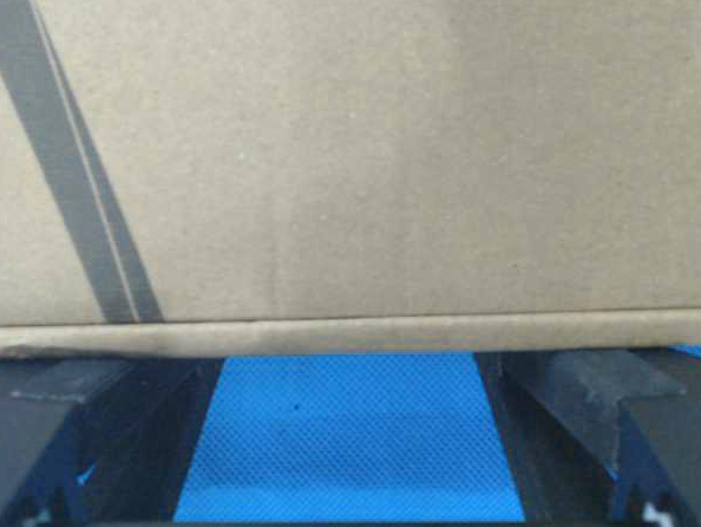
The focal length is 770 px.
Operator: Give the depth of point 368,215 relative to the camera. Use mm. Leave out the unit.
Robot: 94
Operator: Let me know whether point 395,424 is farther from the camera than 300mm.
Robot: No
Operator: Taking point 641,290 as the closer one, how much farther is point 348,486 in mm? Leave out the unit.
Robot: 94
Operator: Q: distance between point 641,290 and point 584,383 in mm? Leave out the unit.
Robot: 14
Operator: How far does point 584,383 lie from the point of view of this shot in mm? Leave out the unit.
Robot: 97
